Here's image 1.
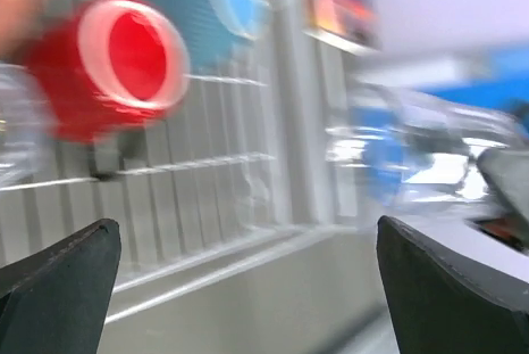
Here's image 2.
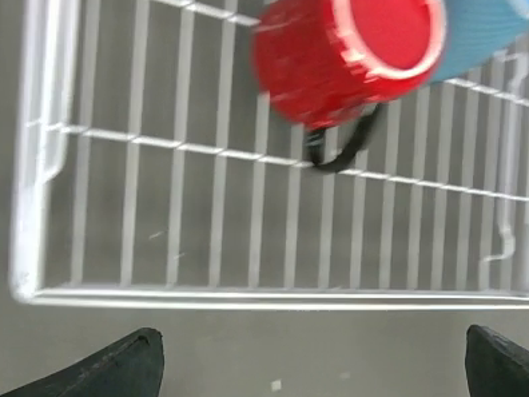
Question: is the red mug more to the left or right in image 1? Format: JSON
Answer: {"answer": "left"}

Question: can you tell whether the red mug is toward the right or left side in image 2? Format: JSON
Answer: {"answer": "right"}

